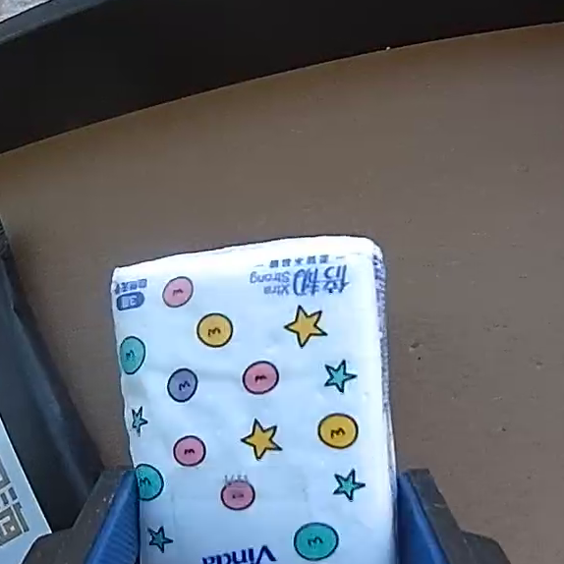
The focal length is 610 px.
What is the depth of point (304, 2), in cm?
13.7
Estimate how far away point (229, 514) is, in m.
0.105
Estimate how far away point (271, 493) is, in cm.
10.4
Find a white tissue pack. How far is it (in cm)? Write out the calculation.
Location: (250, 354)
Opposite edges: (127, 442), (390, 427)
Span in the image = √((390 − 127)² + (442 − 427)²) = 263 px
True span ≈ 4.8 cm
Depth = focal length × true span ÷ span in the image = 610 × 4.8 ÷ 263 = 11.1 cm
